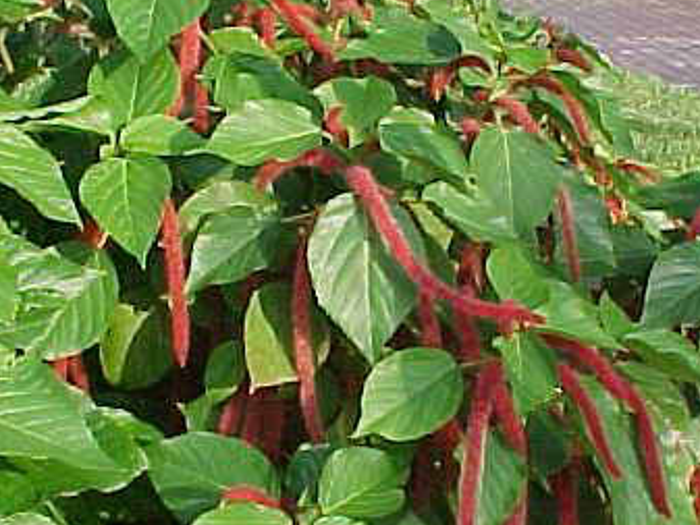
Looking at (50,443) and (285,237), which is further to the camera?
(285,237)

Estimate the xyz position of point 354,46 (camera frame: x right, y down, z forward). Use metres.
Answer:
(0.00, -0.23, 1.66)

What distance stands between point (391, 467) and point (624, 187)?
24.9 inches

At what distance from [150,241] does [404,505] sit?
34 cm

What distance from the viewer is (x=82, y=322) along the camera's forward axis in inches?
53.9

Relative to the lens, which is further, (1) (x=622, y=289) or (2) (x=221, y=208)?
(1) (x=622, y=289)

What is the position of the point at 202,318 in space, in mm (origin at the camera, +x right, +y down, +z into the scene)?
(-149, 57, 1566)

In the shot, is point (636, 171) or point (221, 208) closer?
point (221, 208)

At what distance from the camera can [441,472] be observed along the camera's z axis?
148 cm

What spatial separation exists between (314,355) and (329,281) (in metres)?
0.13

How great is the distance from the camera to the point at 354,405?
153 cm

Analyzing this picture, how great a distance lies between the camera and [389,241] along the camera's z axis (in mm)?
1322

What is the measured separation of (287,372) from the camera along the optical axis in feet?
4.67

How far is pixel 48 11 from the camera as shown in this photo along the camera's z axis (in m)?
1.54

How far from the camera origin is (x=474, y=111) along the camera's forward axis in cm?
172

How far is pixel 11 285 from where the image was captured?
1.24m

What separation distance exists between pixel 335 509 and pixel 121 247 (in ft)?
1.12

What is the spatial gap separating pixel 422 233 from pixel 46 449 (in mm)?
473

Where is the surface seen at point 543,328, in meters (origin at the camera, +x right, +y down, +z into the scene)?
(0.16, 0.06, 1.30)

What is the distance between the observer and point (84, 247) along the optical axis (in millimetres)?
1431

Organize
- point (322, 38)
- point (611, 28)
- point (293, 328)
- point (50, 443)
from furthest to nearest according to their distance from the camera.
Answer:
point (611, 28) > point (322, 38) > point (293, 328) > point (50, 443)

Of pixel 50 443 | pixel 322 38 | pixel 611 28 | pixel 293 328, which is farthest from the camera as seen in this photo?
pixel 611 28

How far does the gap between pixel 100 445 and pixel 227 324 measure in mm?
358
